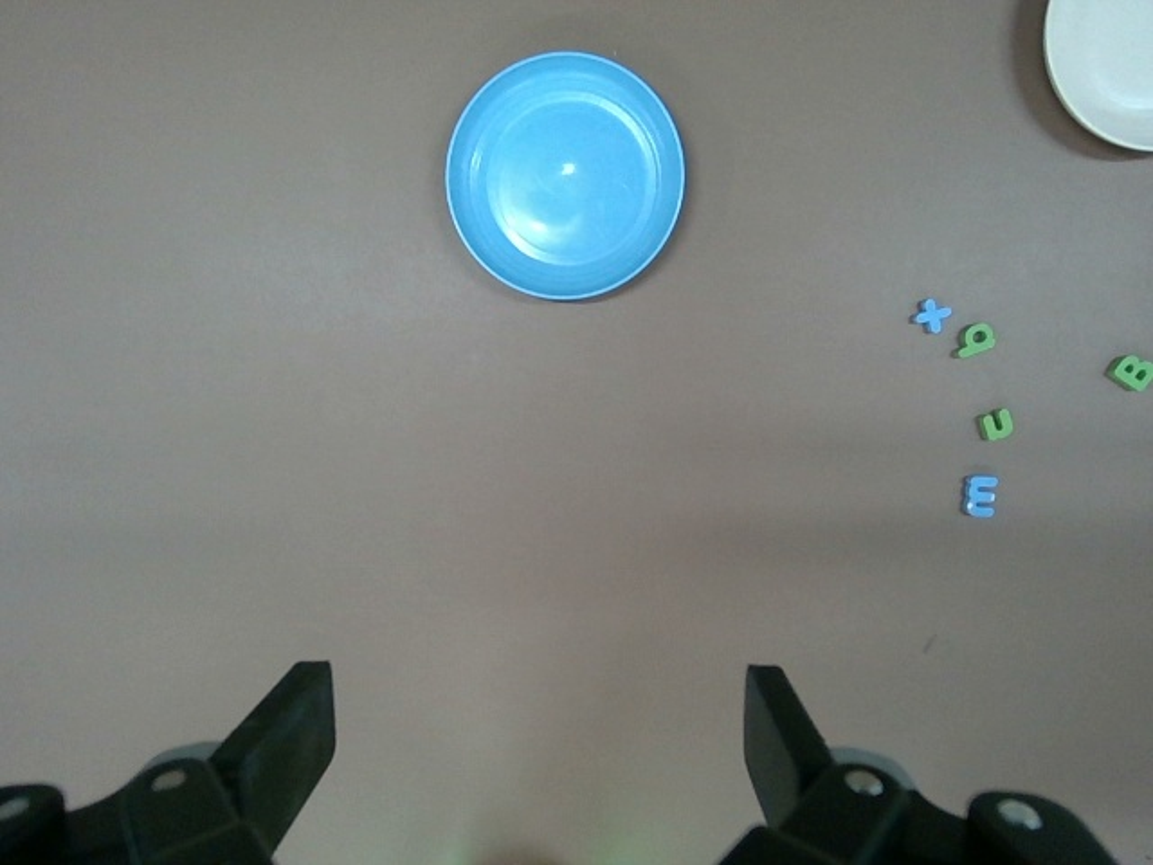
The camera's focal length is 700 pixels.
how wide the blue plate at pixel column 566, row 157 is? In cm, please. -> about 20.0 centimetres
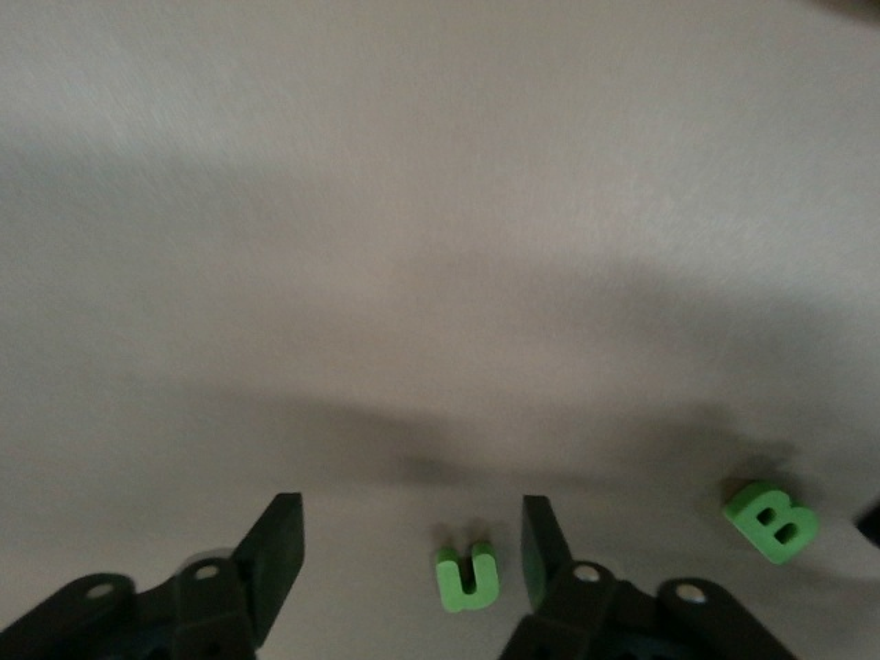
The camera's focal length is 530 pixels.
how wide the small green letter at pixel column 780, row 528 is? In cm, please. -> about 2.1 centimetres
